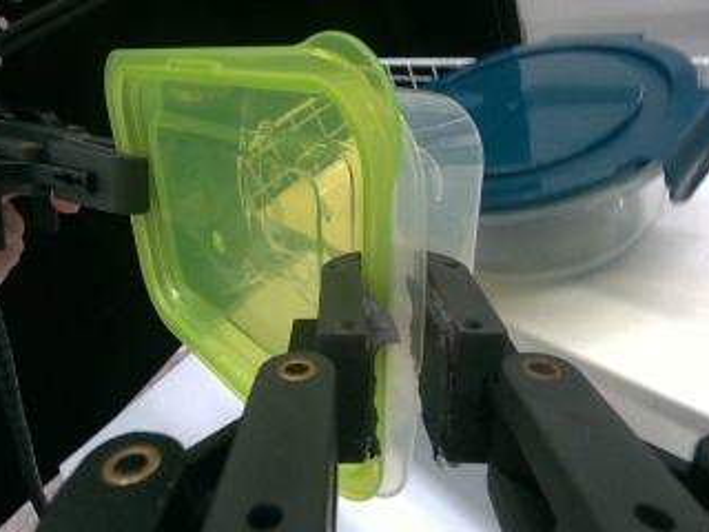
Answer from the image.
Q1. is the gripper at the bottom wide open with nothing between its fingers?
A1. no, it's holding something

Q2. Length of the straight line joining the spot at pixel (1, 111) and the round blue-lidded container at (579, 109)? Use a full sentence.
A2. The vector from the spot at pixel (1, 111) to the round blue-lidded container at (579, 109) has a length of 26.8 cm.

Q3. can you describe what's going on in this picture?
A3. a black gripper is holding a clear plastic container with a bright green rim or lid, tipped up on its side. another dark gripper touches it from the left, with part of a person's hand nearby. behind it, a round clear container with a dark blue lid sits on a white surface.

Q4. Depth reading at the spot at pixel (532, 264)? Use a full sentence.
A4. In this image, the depth of the spot at pixel (532, 264) is roughly 23.4 cm.

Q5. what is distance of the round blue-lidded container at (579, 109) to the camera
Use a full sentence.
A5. From the lens, the round blue-lidded container at (579, 109) is about 21.9 cm away.

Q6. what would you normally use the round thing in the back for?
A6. storing food

